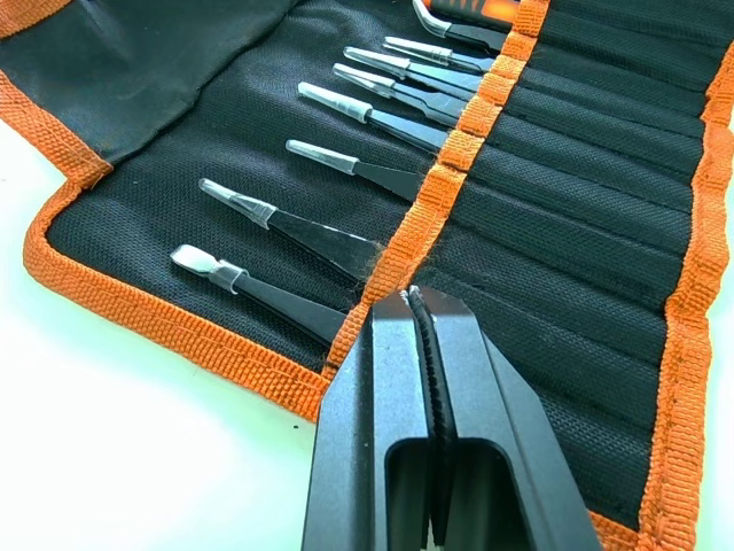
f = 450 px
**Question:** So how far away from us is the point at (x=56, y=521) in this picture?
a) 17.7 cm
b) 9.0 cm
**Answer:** b

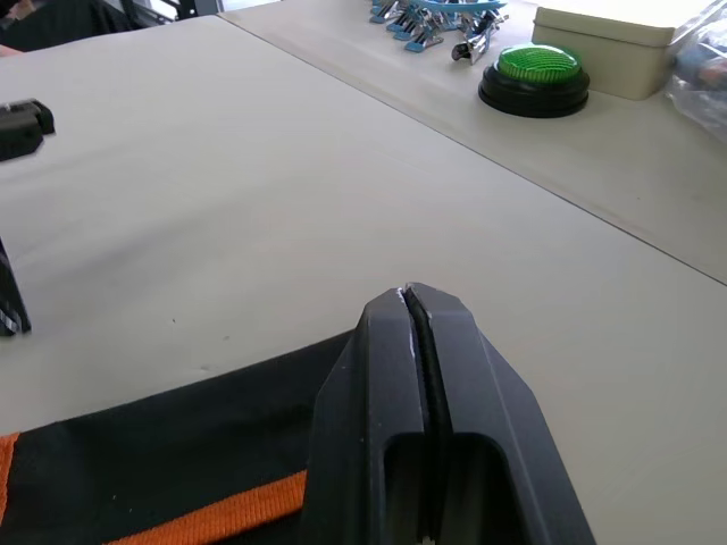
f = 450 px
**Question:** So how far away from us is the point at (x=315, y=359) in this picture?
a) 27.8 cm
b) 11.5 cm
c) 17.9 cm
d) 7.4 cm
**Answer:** c

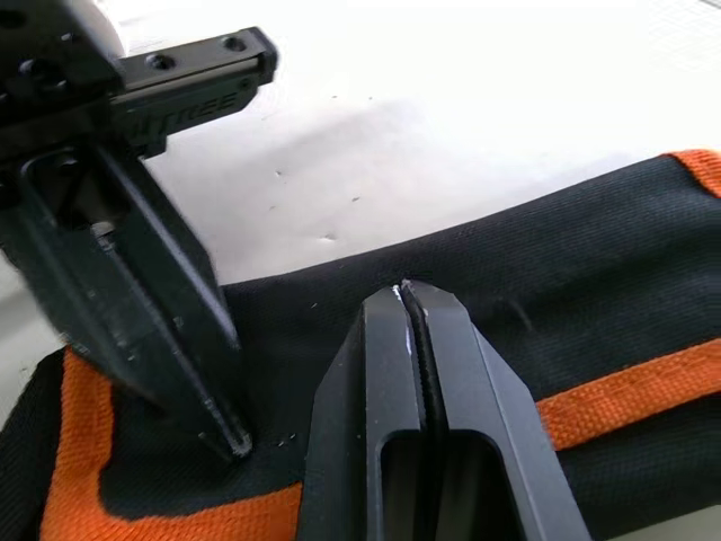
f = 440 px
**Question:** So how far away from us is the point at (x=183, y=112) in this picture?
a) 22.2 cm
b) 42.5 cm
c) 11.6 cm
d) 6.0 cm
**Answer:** c

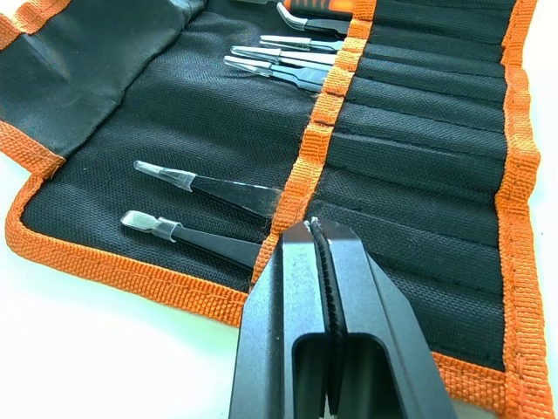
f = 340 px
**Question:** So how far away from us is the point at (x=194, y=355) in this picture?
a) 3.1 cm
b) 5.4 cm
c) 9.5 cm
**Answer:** c

